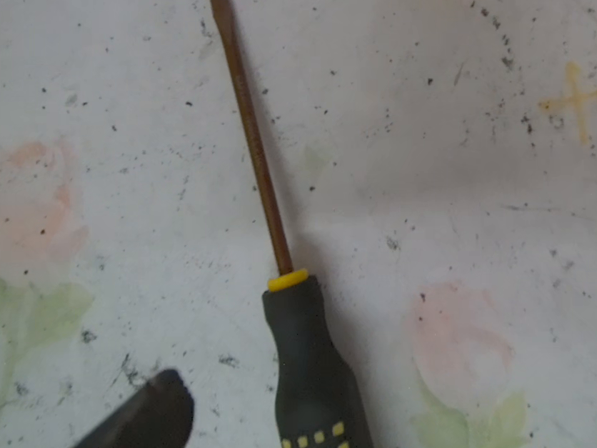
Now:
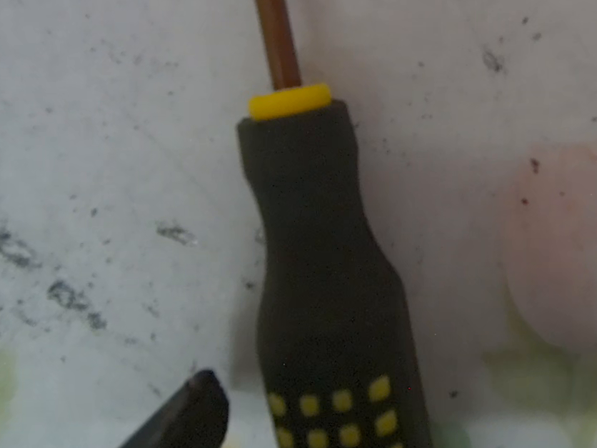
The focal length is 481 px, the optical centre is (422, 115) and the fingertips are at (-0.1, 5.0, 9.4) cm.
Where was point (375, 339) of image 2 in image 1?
[333, 397]
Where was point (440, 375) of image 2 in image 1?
[387, 436]
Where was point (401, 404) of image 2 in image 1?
[352, 439]
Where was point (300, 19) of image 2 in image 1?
[291, 234]
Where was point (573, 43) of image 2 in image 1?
[432, 229]
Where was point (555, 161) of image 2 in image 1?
[434, 293]
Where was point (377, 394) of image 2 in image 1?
[336, 432]
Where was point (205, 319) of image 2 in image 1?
[246, 414]
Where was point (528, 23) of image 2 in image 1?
[407, 221]
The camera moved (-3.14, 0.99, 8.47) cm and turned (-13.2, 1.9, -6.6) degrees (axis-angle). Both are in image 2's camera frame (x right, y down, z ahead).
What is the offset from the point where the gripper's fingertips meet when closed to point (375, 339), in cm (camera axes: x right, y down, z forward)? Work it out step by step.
Same point in image 1: (333, 397)
Lens distortion: small, but non-square pixels can throw off triangulation
Depth ≈ 7.9 cm
Right of the camera ≈ -0.8 cm
Down from the camera ≈ 3.4 cm
From the fingertips = (right, down, depth) - fingertips = (-0.8, 3.4, 7.9) - (-0.1, 5.0, 9.4) = (-0.7, -1.6, -1.5) cm
Would the fingertips close on that exact spot? no
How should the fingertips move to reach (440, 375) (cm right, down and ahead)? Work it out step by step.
Same point in image 1: (387, 436)
Lens distortion: small
Corrected for the turn = (387, 436) rotated by (13.2, -1.9, 6.6) degrees = (349, 290)
Shift in x = 349 - 440 = -91 px
Pixels from centre = 349 - 422 = -73 px
Depth = (focal length * move right - pixels from centre * move ahead) / shift = (481 * (-3.14) - (-73) * 8.47) / (-91) = (-1510.34 - (-618.31)) / (-91) = -892.03 / (-91) = 9.8 cm
Right of the camera ≈ 0.4 cm
Down from the camera ≈ 4.9 cm
From the fingertips = (right, down, depth) - fingertips = (0.4, 4.9, 9.8) - (-0.1, 5.0, 9.4) = (0.5, -0.1, 0.4) cm
Would the fingertips close on that exact spot? yes
